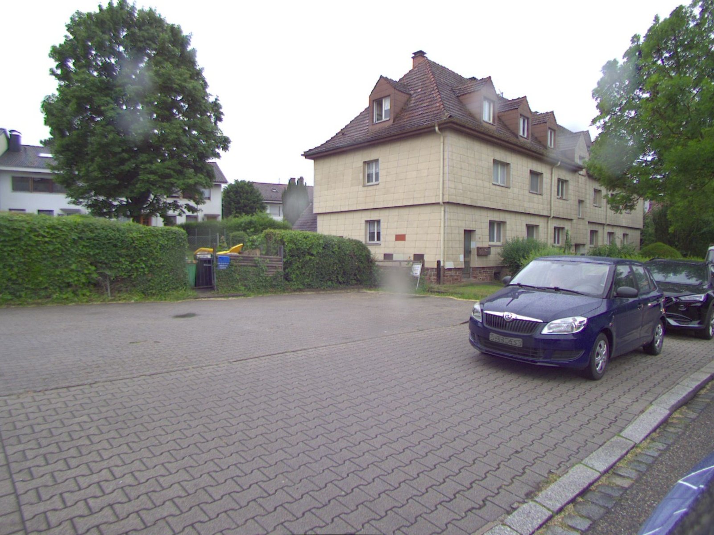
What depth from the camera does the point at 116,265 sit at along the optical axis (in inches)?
453

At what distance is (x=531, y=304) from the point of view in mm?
5561

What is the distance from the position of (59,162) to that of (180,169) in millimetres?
7277

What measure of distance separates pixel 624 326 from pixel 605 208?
92.9 ft

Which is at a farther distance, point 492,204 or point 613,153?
point 492,204

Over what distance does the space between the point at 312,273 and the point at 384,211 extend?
5379 mm

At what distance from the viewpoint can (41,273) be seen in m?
10.3

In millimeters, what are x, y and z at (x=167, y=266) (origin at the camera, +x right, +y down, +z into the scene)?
(-5392, -31, 12374)

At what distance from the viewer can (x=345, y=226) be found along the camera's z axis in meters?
21.7

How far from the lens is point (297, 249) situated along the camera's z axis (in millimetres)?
15740

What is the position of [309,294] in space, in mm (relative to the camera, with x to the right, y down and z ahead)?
(-1600, 870, 14711)

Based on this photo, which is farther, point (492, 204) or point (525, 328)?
point (492, 204)

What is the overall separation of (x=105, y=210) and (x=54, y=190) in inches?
520

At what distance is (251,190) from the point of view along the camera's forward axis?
174 feet

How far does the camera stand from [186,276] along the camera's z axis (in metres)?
13.6

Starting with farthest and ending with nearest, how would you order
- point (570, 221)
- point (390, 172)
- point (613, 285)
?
1. point (570, 221)
2. point (390, 172)
3. point (613, 285)

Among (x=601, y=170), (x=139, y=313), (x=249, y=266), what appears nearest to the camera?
(x=139, y=313)

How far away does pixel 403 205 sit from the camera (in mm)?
19091

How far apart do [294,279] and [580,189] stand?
65.2 ft

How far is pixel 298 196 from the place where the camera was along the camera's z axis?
37726mm

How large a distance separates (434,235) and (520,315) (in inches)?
502

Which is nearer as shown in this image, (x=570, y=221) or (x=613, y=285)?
(x=613, y=285)

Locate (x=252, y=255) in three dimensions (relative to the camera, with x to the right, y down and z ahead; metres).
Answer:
(-3.43, -0.39, 14.38)
